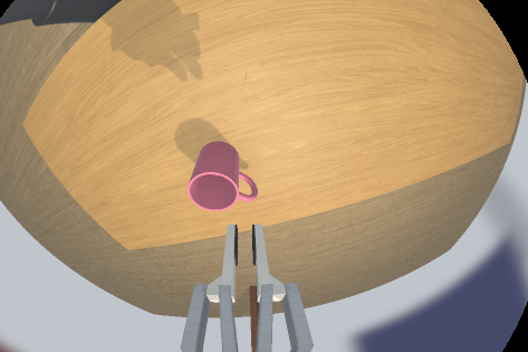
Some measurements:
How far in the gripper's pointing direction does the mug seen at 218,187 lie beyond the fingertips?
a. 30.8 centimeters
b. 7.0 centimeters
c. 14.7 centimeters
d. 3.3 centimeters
c. 14.7 centimeters

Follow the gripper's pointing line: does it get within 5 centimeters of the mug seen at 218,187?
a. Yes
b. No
b. No

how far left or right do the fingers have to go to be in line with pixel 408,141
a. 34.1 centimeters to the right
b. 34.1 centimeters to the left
a. 34.1 centimeters to the right

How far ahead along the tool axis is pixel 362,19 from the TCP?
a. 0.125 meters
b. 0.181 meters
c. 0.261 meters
b. 0.181 meters

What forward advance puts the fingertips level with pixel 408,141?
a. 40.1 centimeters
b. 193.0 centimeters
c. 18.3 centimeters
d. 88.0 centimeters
c. 18.3 centimeters

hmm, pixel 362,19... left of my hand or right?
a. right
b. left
a. right

